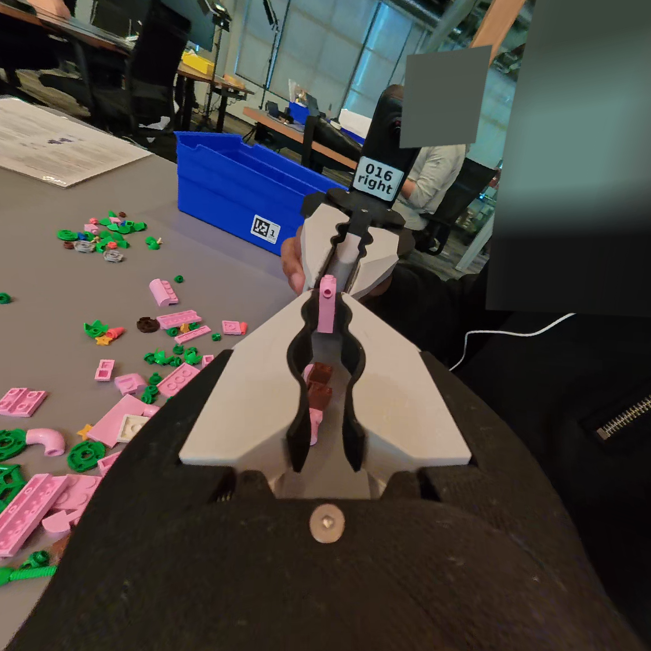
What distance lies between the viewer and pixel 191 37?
14.877 feet

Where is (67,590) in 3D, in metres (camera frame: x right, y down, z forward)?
(-0.040, 0.041, 0.047)

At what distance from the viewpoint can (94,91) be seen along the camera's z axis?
1.661 m

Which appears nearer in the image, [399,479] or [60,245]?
[399,479]

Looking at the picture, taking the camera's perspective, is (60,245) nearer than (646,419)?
No

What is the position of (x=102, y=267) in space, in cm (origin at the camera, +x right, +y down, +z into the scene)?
(-21.5, -5.7, 29.1)

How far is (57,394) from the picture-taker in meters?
0.188

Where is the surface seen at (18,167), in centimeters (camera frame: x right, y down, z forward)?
(-36.8, -18.9, 36.2)

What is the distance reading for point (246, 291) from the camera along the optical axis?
352 millimetres

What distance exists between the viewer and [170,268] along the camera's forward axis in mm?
331

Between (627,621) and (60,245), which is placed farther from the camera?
(60,245)

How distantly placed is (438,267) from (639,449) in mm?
3807

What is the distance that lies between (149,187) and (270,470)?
540 millimetres

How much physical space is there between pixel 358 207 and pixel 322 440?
19.0cm

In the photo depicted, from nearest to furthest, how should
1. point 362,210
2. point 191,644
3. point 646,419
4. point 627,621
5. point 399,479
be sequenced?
point 191,644 < point 399,479 < point 627,621 < point 646,419 < point 362,210

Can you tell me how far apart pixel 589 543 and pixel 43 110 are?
0.909 metres

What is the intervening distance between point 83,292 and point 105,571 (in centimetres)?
27.8

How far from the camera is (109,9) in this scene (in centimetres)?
304.9

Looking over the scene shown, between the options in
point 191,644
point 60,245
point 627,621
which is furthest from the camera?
point 60,245

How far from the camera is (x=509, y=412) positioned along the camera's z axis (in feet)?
0.805

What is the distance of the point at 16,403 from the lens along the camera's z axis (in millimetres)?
173

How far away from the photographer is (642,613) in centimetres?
14.1

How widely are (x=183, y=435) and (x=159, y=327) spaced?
8.63 inches
